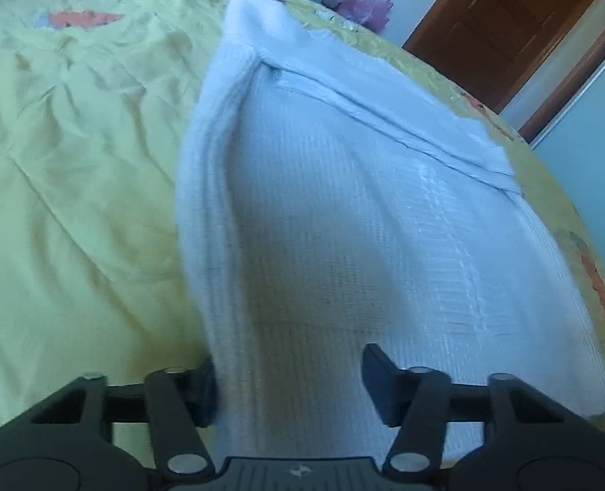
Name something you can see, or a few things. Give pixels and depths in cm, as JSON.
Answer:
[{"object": "yellow bedsheet", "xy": [26, 207], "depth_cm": 14.1}, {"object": "white knitted garment", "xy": [355, 239], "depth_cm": 23.0}]

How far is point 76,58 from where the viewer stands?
218 millimetres

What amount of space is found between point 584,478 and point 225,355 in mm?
107

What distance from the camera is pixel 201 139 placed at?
177 mm

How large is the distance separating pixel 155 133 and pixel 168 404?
0.584ft

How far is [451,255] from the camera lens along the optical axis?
27.6 cm

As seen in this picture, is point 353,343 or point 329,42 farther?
point 329,42

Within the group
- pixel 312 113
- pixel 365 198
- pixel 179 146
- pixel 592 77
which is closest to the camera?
pixel 179 146

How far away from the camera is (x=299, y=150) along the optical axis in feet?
0.855

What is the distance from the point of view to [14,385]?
99 mm

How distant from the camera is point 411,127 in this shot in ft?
1.251

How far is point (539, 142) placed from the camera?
1368 millimetres

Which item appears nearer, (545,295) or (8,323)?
(8,323)

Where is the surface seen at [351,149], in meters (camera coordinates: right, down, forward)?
(0.039, -0.077, 0.294)

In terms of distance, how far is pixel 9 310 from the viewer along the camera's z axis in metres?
0.113

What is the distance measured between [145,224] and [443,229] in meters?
0.226

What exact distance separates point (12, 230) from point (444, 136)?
17.04 inches

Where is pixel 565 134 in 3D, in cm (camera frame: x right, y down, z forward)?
(108.8, -47.0, 124.3)
